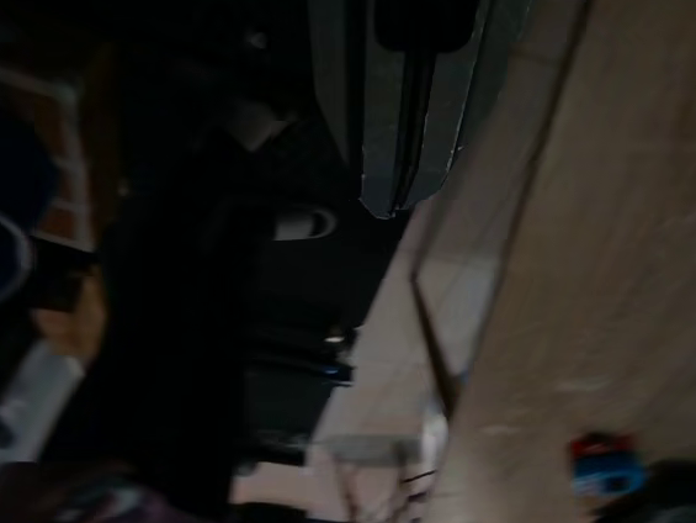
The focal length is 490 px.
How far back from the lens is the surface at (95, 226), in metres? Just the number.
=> 0.979
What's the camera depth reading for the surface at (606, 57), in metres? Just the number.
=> 0.186
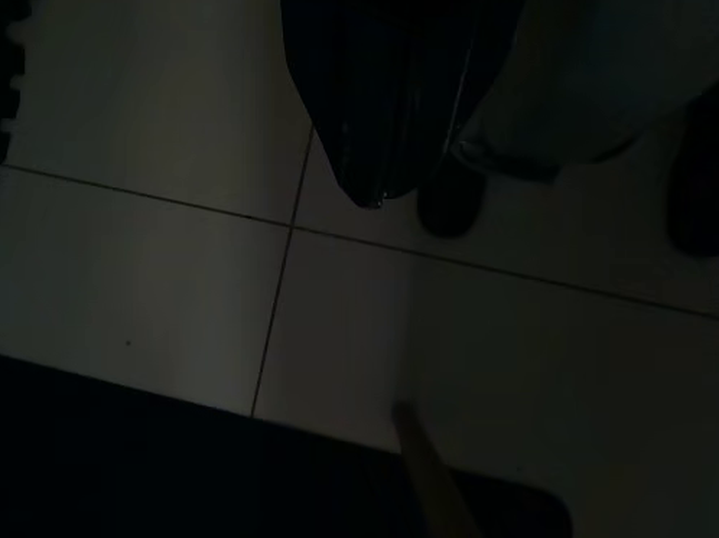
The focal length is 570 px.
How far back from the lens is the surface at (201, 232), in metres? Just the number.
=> 0.724
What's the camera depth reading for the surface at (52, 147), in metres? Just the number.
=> 0.751
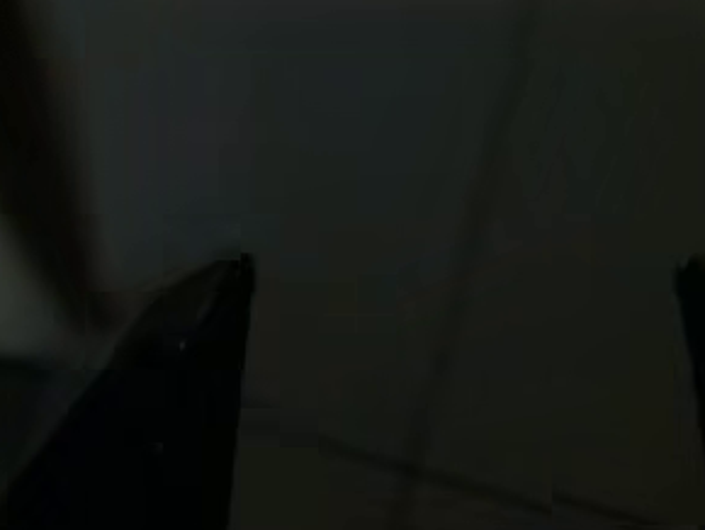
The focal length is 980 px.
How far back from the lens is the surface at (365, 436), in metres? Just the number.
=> 0.705
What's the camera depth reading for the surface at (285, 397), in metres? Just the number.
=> 0.712
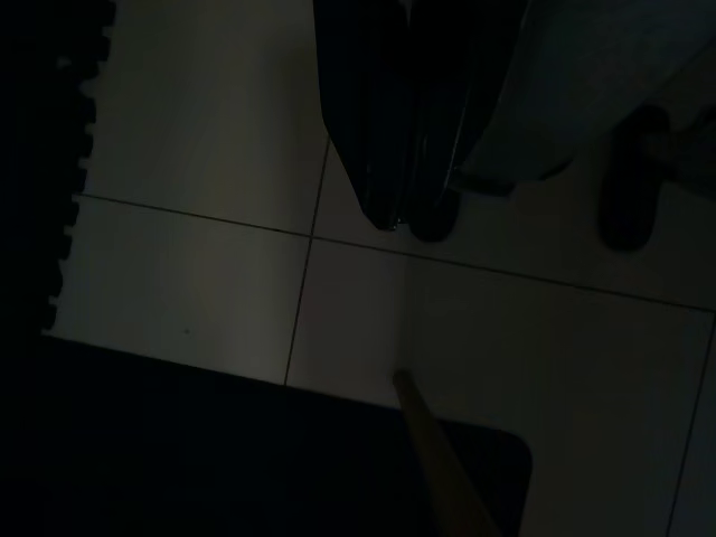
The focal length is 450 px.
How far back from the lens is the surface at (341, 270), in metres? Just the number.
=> 0.706
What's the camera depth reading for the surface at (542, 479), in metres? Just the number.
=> 0.689
